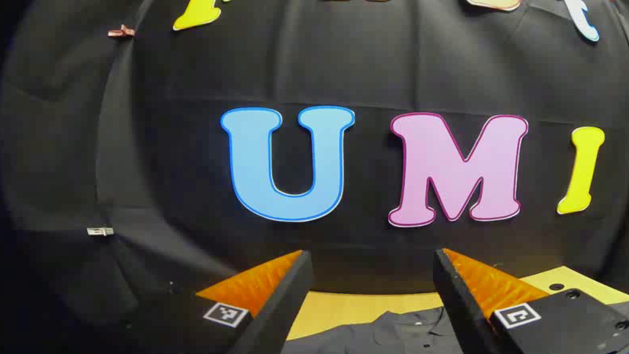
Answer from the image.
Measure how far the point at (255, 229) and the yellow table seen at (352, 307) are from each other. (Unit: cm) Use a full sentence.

The point at (255, 229) and the yellow table seen at (352, 307) sit about 37.6 cm from each other.

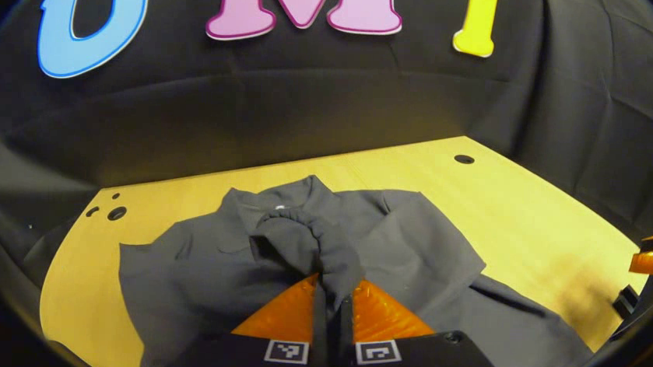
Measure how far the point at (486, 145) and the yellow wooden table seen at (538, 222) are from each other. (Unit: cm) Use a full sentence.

The point at (486, 145) and the yellow wooden table seen at (538, 222) sit about 41.3 cm from each other.

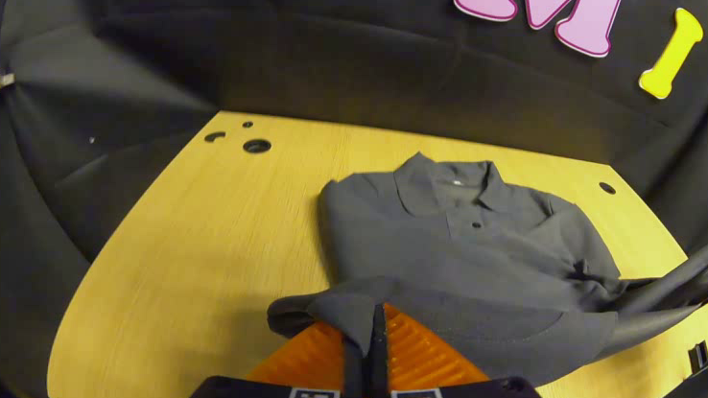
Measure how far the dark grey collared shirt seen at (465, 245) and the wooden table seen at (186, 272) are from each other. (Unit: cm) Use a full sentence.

The dark grey collared shirt seen at (465, 245) and the wooden table seen at (186, 272) sit about 35.4 cm from each other.

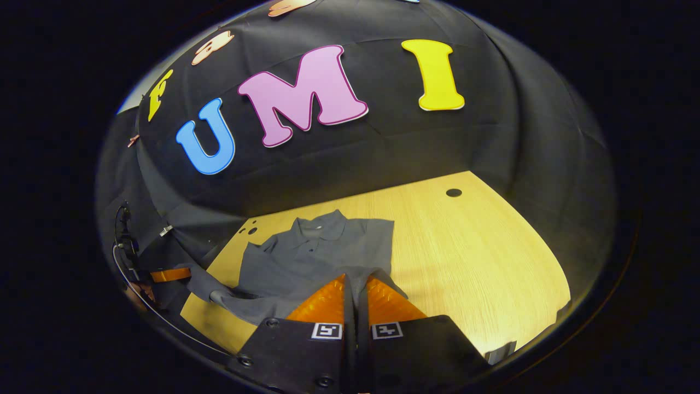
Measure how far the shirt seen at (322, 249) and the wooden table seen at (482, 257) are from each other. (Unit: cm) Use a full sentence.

The shirt seen at (322, 249) and the wooden table seen at (482, 257) sit about 40.7 cm from each other.

